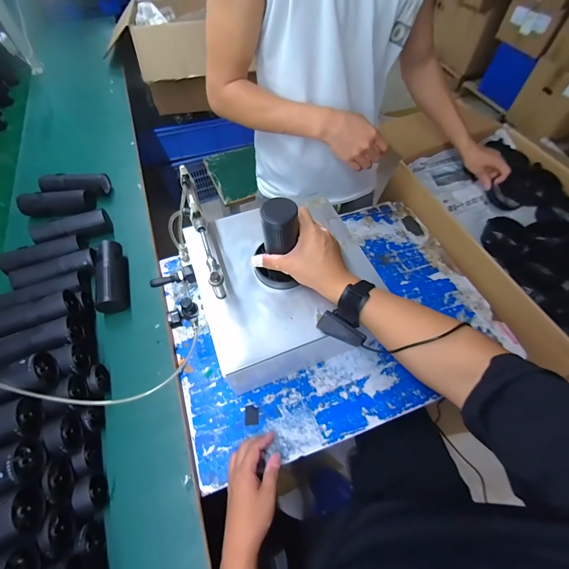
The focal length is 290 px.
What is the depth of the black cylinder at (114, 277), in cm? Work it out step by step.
Edges: (111, 240), (112, 314)
Physical size: about 16.6 cm
Size in pixels = sqrt((112 - 111)^2 + (314 - 240)^2) = 74 px
Distance = focal length * physical size / size in pixels = 290 * 16.6 / 74 = 65.1 cm
